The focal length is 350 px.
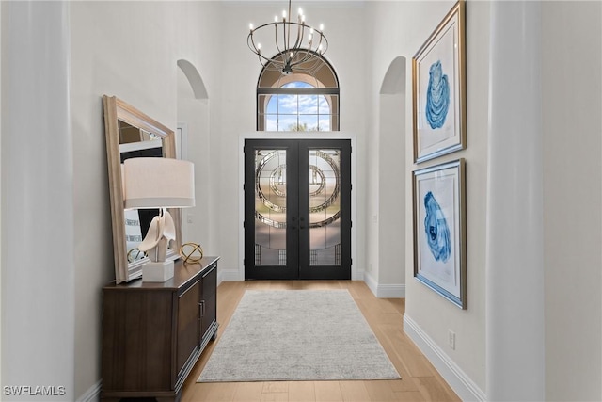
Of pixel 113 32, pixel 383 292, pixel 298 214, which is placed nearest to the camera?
pixel 113 32

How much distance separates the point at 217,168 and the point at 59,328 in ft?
12.7

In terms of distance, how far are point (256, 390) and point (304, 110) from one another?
4070mm

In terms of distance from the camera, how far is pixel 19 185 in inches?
50.5

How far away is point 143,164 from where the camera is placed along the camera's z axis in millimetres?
2039

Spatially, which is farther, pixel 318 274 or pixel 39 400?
pixel 318 274

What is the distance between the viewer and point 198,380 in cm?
232

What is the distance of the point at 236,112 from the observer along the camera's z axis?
5270 mm

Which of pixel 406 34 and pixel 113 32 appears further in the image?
pixel 406 34

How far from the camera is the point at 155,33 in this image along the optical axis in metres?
2.84

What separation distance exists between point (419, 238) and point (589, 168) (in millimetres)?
1717

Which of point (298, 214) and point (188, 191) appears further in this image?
point (298, 214)

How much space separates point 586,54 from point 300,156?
4096 millimetres

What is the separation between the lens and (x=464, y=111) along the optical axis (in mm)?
2094

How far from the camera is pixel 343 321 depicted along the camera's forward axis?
3.43m

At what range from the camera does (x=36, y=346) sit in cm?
131

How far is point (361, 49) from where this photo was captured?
5.29 m

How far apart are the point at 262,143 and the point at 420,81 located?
283 cm

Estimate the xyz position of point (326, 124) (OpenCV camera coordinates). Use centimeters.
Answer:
(39, -116, 536)

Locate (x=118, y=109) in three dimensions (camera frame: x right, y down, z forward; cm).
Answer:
(-112, -56, 218)

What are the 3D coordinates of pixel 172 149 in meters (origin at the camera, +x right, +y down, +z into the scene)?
(-1.11, -0.45, 3.06)

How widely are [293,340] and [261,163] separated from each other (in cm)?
293

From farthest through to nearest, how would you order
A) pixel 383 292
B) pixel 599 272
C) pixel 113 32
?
pixel 383 292
pixel 113 32
pixel 599 272
